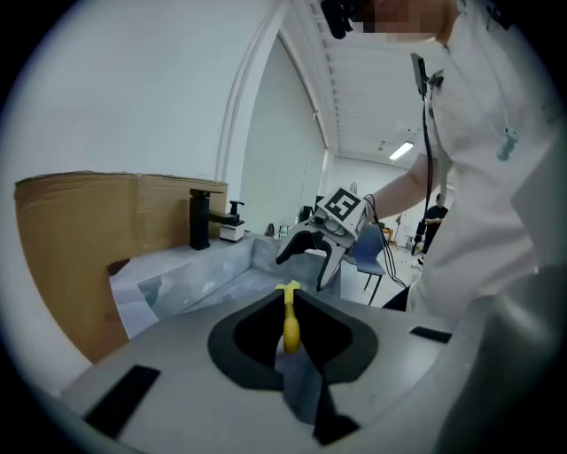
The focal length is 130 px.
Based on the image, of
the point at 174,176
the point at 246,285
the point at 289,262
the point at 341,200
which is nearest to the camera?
the point at 341,200

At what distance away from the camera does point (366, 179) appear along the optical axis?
12.962 ft

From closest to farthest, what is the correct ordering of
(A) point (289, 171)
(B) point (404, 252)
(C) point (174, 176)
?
(C) point (174, 176) → (A) point (289, 171) → (B) point (404, 252)

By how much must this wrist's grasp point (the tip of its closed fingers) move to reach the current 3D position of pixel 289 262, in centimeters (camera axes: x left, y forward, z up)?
(-0.5, 37.8, -8.7)

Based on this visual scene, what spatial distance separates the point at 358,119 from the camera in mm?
2232

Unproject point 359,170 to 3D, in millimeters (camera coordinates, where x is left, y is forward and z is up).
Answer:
(-2491, 4029, 1859)

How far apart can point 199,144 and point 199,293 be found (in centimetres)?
46.8

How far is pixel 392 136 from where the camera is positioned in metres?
2.372

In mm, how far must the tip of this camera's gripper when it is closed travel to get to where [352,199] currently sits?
193

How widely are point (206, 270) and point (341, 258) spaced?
1.108 ft

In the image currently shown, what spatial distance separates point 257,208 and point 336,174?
13.284 ft

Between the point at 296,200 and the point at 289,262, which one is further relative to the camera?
the point at 296,200

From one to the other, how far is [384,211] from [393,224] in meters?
4.916

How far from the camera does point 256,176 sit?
1.064 m

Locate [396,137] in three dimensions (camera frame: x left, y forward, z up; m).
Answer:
(-2.677, 2.336, 2.121)

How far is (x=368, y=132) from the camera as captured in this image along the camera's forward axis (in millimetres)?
2592

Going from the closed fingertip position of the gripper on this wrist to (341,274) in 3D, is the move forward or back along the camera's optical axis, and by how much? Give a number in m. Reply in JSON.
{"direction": "forward", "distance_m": 0.210}

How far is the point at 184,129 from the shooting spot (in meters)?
0.300

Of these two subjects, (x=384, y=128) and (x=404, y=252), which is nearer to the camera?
(x=384, y=128)

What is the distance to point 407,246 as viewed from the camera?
3599 millimetres

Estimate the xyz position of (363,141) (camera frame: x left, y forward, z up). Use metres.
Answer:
(-2.198, 3.105, 2.375)

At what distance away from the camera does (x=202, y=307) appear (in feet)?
0.963

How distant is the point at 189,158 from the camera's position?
0.349 meters

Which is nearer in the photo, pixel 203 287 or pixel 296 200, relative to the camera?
pixel 203 287

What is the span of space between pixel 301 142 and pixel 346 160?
3.261 meters

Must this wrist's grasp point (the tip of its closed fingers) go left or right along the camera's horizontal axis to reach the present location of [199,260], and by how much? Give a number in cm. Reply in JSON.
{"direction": "left", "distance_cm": 22.5}

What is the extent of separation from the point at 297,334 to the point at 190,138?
0.532 metres
